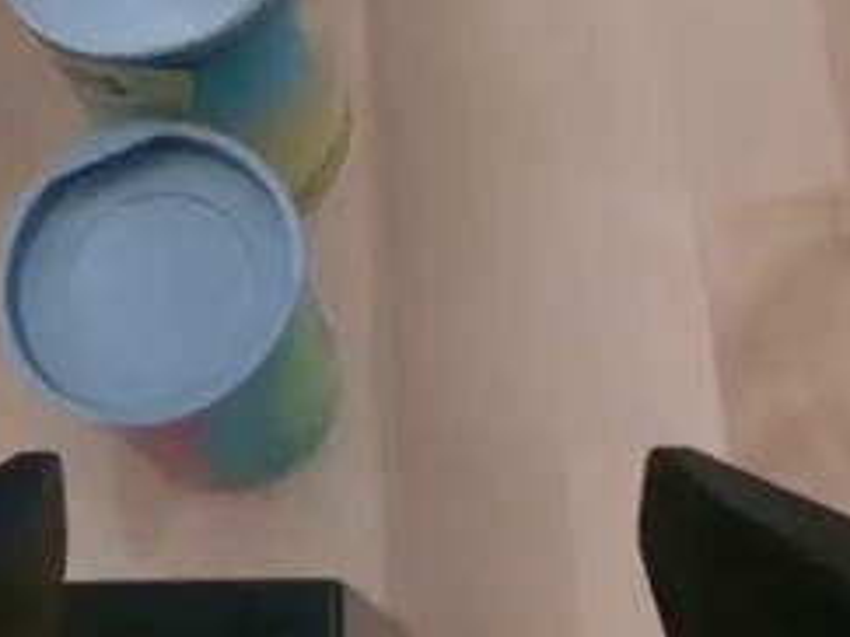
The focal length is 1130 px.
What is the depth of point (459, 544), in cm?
32.7
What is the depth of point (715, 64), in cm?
36.1
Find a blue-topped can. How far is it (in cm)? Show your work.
Position in the image: (169, 341)
Opposite edges: (8, 355), (305, 274)
Apparent size = sqrt((305 - 8)^2 + (355 - 274)^2) = 308 px
Actual size: about 6.2 cm
Distance from the camera = focal length * actual size / apparent size = 1130 * 6.2 / 308 = 22.7 cm
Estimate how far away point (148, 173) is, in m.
0.238
